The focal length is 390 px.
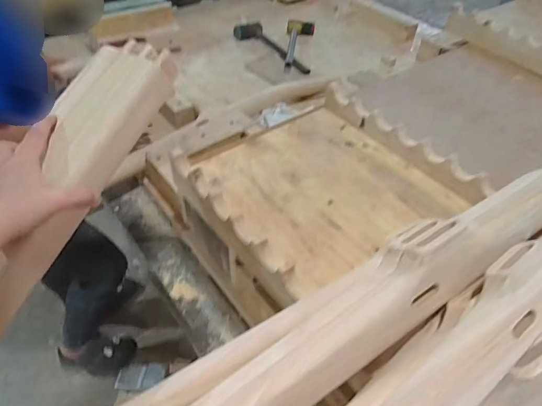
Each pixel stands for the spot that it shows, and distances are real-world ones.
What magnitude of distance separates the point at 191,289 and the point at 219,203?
242mm

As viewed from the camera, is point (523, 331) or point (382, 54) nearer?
point (523, 331)

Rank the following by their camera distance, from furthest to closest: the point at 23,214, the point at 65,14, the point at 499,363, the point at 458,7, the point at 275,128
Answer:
the point at 65,14 > the point at 458,7 > the point at 275,128 > the point at 23,214 > the point at 499,363

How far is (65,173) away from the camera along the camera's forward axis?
1.323 ft

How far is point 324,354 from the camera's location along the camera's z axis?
32.1cm

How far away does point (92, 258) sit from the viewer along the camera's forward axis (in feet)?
3.50

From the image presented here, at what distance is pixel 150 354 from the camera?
135.3 centimetres

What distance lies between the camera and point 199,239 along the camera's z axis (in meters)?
0.73

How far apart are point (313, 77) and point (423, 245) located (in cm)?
86.0

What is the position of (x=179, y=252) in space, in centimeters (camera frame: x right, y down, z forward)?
(-17.5, 9.6, 75.2)

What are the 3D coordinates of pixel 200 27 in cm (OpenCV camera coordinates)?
(-24.1, -59.7, 133.7)

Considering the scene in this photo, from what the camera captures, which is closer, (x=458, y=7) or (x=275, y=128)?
(x=275, y=128)

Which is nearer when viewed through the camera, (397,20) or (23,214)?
(23,214)

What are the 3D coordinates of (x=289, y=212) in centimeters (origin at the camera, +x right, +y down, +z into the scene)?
(2.6, 1.3, 57.0)

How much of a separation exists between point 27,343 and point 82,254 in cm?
55.2

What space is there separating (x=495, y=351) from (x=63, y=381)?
4.676ft

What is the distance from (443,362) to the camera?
28.1cm

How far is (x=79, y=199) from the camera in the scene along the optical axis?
402mm

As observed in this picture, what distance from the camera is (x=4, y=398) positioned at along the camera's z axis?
1.25 meters

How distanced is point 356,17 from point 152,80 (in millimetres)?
1184

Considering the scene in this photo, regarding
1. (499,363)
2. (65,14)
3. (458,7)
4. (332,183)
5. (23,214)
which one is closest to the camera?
(499,363)

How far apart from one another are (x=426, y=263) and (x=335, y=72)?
93.1 centimetres

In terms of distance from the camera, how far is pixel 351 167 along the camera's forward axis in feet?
2.09
